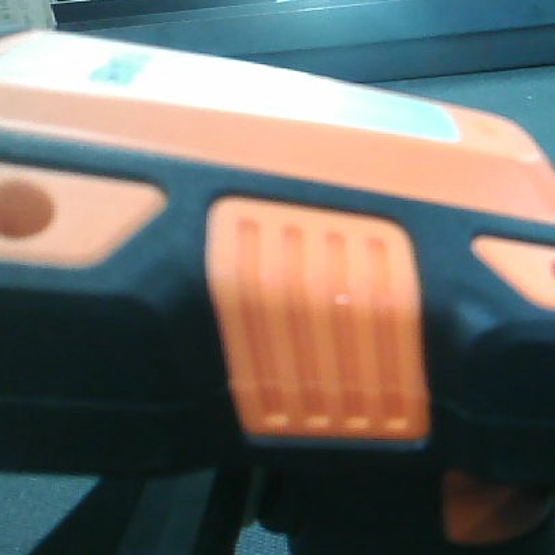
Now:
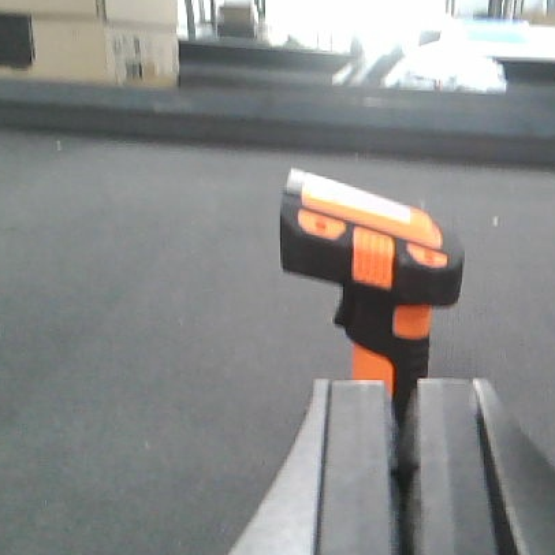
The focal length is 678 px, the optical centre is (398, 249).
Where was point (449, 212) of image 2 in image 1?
hidden
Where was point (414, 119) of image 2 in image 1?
[374, 24]
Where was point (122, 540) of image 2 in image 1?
out of view
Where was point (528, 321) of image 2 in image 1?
out of view
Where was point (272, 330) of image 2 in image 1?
hidden
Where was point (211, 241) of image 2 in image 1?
hidden
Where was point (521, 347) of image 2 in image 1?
out of view
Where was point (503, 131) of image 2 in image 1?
[502, 22]
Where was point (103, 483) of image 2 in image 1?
out of view
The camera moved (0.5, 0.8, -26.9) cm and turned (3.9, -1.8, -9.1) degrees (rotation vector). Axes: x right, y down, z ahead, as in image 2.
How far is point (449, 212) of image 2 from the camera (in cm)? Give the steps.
Match in image 1: hidden, so can't triangulate
Estimated depth ≈ 79.4 cm
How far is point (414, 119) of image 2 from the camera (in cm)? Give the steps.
Match in image 1: (374, 24)
Lens distortion: small
With the camera's turn undone = (374, 24) rotated by (-3.9, 1.8, 9.1) degrees = (427, 75)
Shift in y = 75 − 119 = -44 px
Pixels from centre = 75 − 249 = -174 px
Depth = (focal length × move down − pixels from centre × move ahead) ÷ shift = (678 × 0.8 − (-174) × (-26.9)) ÷ (-44) = (542.4 − 4680.6) ÷ (-44) = -4138.2 ÷ (-44) = 94.0 cm
